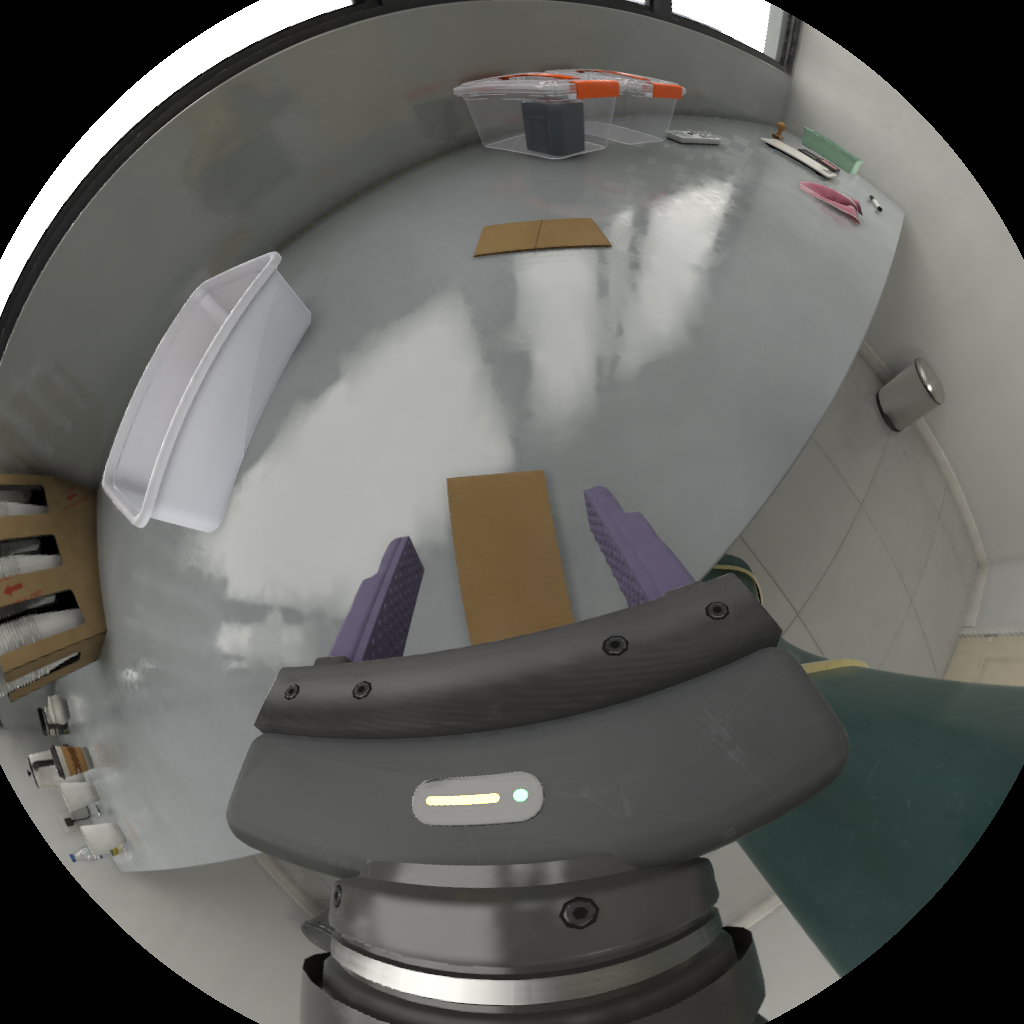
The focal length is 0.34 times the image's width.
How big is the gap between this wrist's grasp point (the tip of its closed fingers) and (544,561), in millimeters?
45

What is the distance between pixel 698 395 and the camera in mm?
200

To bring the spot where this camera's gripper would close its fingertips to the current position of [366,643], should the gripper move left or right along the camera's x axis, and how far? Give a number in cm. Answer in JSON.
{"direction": "left", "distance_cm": 3.8}

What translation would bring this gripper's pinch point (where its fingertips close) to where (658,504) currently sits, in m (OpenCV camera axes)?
(0.091, -0.013, 0.035)

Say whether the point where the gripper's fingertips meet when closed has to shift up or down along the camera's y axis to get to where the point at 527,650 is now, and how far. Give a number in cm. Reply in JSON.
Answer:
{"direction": "down", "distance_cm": 1.7}

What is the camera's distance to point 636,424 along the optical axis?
201mm

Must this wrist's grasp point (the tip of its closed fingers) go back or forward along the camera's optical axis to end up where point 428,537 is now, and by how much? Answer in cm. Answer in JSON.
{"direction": "forward", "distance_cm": 4.8}

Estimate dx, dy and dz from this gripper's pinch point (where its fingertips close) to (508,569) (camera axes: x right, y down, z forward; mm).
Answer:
(4, 23, 35)

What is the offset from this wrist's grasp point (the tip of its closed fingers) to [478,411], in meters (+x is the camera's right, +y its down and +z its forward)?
(-0.016, -0.074, 0.064)

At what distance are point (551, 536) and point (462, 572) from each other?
0.054 metres

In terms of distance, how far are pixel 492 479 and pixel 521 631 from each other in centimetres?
8.8

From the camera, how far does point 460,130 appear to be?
0.326 meters

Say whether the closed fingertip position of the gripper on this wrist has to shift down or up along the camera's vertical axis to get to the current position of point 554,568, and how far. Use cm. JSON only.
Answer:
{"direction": "down", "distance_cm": 2.2}

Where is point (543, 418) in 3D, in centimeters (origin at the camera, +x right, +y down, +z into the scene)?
(2.0, -5.8, 20.9)

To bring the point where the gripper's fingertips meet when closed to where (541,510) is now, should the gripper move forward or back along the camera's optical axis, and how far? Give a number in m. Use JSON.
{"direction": "forward", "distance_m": 0.041}

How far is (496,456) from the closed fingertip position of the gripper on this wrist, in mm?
69

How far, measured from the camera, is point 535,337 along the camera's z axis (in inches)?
8.86

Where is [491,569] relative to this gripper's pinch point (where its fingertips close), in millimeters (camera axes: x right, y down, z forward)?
(-6, 23, 37)

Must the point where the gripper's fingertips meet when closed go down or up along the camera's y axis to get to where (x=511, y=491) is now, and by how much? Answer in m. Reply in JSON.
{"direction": "up", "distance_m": 0.021}

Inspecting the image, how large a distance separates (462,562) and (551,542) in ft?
0.168
